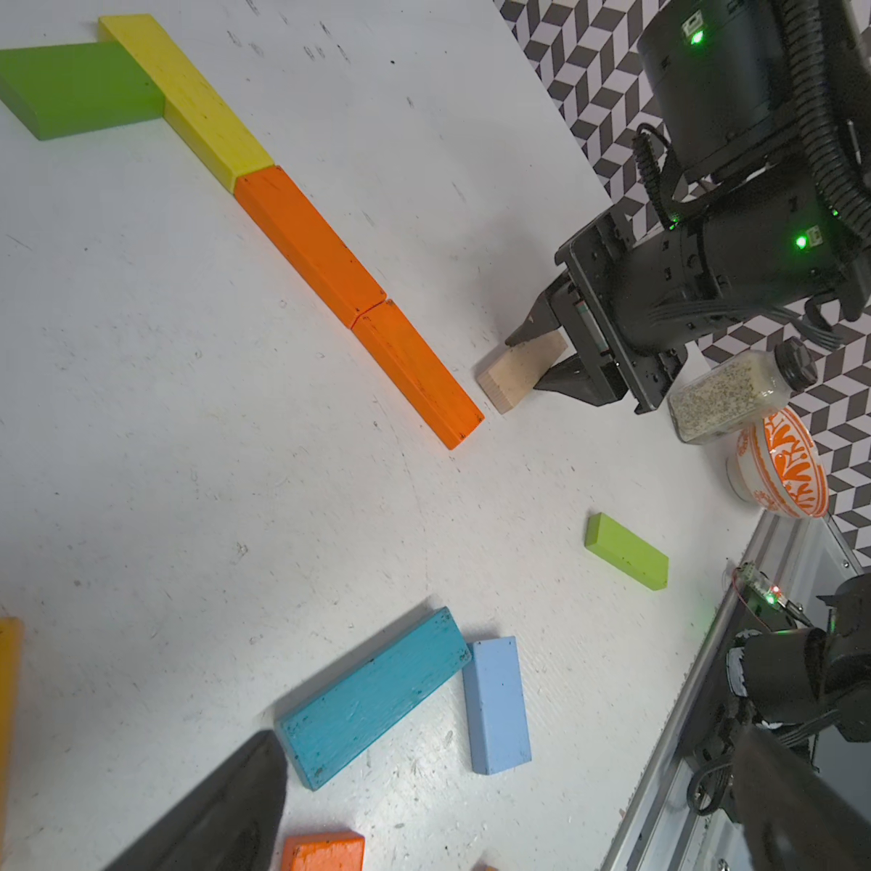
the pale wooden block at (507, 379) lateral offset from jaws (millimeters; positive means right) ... 17
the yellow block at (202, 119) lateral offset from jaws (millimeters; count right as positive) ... -149
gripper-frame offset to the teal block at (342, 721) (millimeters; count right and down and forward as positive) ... [-61, 101, 78]
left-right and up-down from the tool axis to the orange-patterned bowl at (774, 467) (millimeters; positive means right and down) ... [256, 110]
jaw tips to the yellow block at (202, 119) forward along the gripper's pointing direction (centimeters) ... 24.4
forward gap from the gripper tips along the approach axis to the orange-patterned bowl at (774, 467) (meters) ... 0.320
